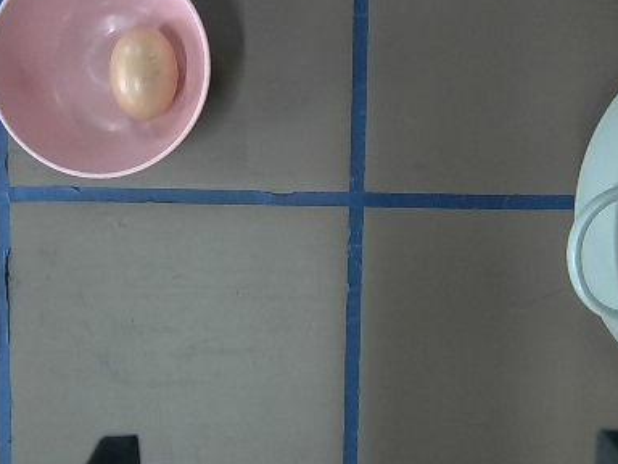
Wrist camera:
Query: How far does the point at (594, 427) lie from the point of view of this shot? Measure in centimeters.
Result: Roughly 51.0 cm.
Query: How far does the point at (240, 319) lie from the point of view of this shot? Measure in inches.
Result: That's 20.1 in.
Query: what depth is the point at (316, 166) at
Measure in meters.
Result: About 0.494 m.
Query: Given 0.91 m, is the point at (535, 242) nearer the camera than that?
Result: yes
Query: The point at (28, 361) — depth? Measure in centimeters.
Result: I'd estimate 52.1 cm.
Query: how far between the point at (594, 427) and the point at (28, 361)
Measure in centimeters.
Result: It's about 38.8 cm.
